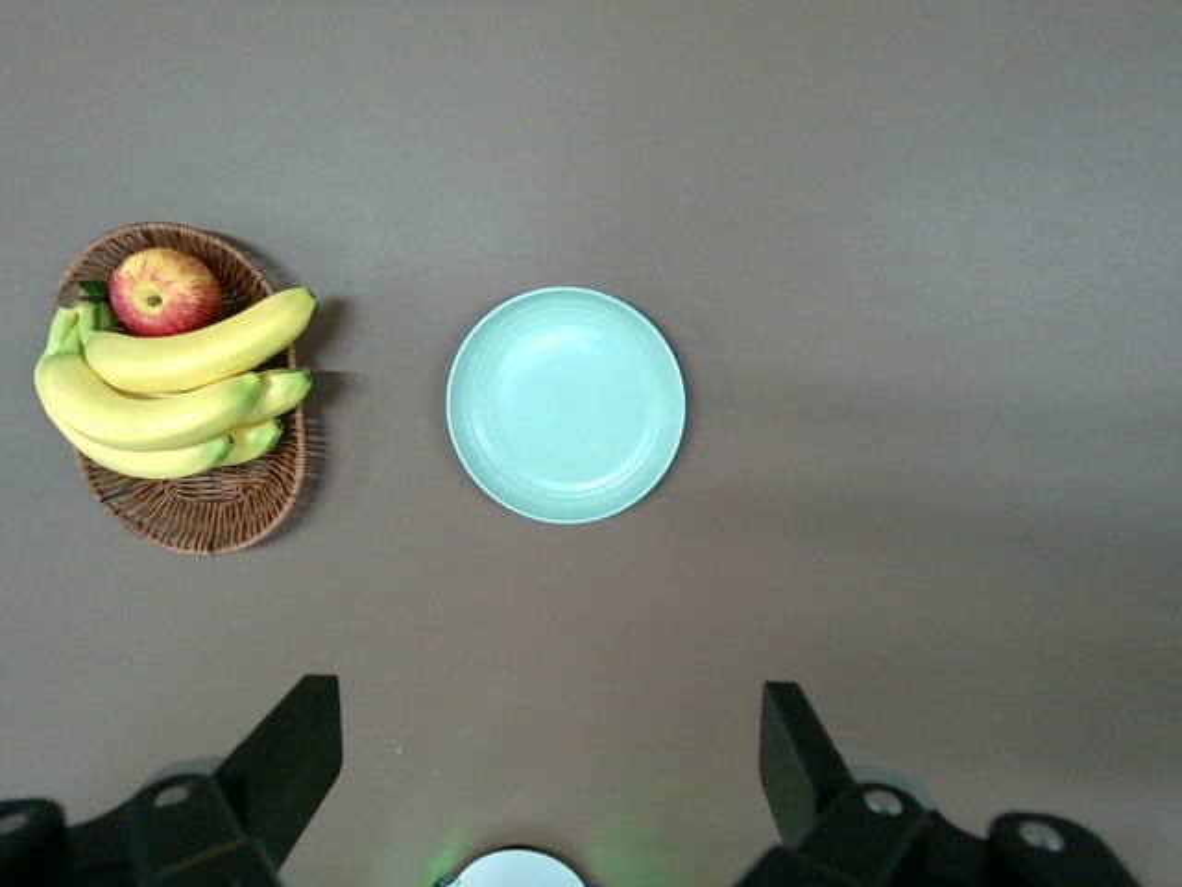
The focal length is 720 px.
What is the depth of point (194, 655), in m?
0.69
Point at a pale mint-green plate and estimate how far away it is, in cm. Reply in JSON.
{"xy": [566, 405], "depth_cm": 61.8}
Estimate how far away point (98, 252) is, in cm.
57.2
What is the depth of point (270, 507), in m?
0.62
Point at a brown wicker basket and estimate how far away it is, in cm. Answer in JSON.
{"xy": [194, 509], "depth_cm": 63.8}
